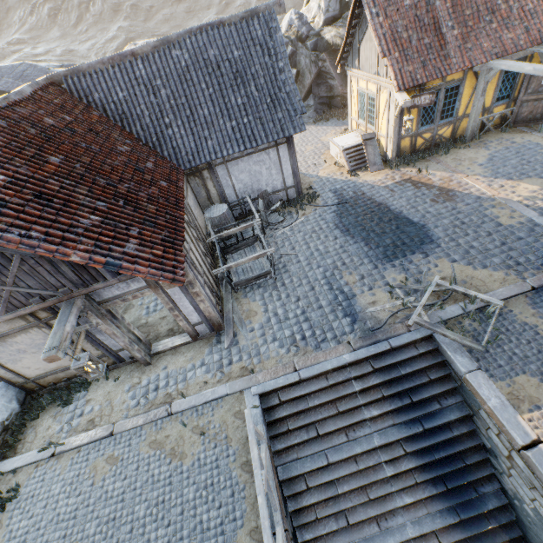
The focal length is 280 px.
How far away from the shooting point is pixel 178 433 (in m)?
6.30

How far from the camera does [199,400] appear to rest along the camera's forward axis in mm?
6639

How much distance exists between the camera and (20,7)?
179 feet

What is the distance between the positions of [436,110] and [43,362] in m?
15.6

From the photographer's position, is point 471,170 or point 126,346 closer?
point 126,346

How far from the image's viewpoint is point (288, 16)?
56.2ft

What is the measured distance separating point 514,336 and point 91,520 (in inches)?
376

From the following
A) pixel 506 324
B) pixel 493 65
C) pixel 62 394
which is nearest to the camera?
pixel 506 324

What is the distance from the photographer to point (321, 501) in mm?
6187

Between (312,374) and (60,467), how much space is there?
6089 mm

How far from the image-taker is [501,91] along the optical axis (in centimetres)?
1107

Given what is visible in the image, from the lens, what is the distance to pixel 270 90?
29.5 feet

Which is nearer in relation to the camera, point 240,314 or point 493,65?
point 240,314

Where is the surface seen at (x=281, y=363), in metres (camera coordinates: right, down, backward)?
(0.23, 2.27, -6.88)

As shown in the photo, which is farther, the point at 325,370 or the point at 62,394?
the point at 62,394

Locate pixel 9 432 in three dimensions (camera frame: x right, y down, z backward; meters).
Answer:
(-6.63, 4.06, -7.10)

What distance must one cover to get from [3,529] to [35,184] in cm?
701

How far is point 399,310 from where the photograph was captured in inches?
279

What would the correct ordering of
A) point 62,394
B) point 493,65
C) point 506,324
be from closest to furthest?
point 506,324 < point 62,394 < point 493,65

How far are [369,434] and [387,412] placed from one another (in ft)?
2.12

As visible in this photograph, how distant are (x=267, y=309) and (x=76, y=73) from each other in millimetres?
9492

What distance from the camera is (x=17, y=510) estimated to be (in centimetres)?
596

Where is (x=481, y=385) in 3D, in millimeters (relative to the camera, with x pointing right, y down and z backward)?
(4238, 2295, -5591)
